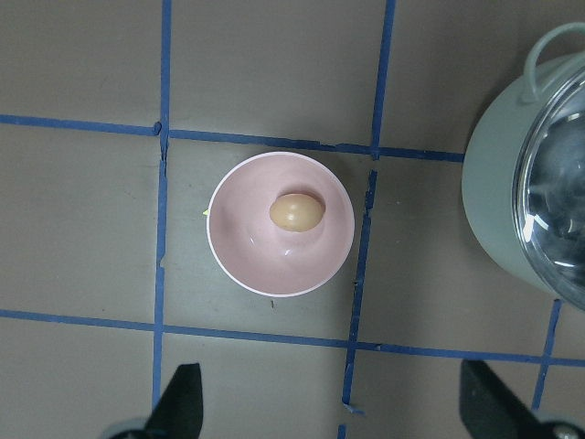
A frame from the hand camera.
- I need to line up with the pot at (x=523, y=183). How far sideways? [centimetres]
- It comes to 17.9 cm to the right.
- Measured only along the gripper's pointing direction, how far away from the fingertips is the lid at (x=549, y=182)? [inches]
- The lid at (x=549, y=182) is 11.3 in ahead.
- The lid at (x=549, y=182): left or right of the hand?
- It's right for the lid at (x=549, y=182).
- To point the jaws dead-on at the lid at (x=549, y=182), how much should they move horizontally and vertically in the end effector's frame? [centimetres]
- It's 25.3 cm to the right and 6.8 cm up.
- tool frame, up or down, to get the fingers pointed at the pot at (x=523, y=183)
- In gripper coordinates, pointing straight at the pot at (x=523, y=183) requires the gripper to move up.
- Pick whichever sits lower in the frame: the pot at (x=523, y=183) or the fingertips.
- The fingertips are lower in the frame.
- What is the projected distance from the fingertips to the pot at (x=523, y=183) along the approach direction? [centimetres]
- The pot at (x=523, y=183) is 20.1 cm ahead.
